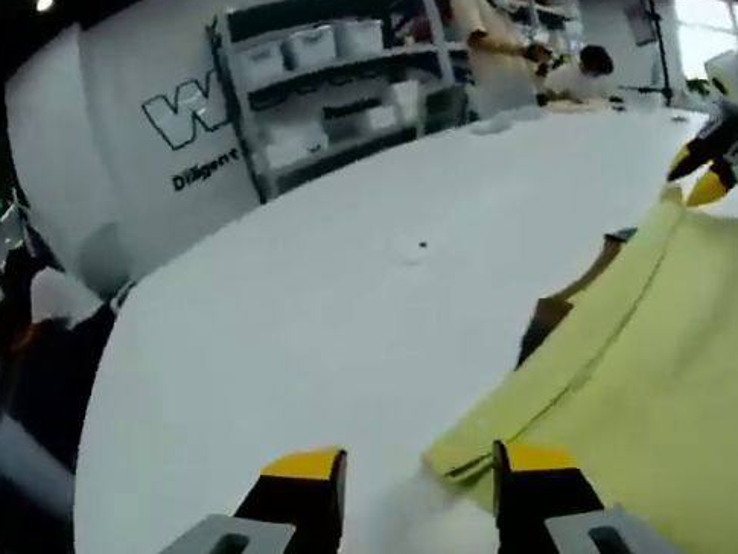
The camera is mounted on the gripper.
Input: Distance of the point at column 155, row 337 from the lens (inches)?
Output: 15.0 inches
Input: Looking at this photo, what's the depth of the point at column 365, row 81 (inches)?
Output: 97.4 inches
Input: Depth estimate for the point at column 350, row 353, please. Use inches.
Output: 9.1 inches
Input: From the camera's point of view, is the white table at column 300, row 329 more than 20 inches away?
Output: No
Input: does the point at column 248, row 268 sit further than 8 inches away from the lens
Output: Yes
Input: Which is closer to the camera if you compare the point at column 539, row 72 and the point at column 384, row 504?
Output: The point at column 384, row 504
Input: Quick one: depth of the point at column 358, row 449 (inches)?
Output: 6.4 inches
